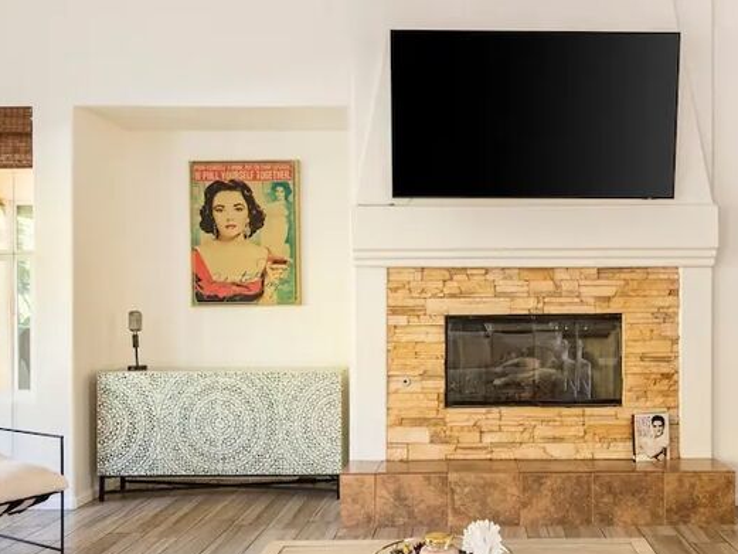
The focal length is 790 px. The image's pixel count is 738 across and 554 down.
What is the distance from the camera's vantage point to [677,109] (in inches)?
162

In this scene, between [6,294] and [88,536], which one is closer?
[88,536]

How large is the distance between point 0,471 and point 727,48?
4171 millimetres

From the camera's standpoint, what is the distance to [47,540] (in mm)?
4019

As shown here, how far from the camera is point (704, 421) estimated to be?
13.6 ft

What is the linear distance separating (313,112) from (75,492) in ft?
8.34

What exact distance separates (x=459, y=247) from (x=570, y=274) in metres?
0.63

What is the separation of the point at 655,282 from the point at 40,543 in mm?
3361

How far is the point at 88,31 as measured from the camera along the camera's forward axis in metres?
4.70

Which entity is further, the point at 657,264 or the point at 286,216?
the point at 286,216

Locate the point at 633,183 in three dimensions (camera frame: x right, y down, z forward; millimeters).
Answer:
(1407, -495, 4065)

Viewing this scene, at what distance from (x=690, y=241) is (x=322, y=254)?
2313mm

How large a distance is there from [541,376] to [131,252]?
2.75 meters

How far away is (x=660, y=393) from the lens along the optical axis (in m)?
4.20

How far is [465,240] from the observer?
425 centimetres

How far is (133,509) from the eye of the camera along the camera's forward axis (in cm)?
456

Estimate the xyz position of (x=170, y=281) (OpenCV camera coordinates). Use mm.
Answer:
(-1255, 33, 5321)

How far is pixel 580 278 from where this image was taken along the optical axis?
425 centimetres

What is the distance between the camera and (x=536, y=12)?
4.30 m

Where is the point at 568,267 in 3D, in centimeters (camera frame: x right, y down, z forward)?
(110, -5, 425)
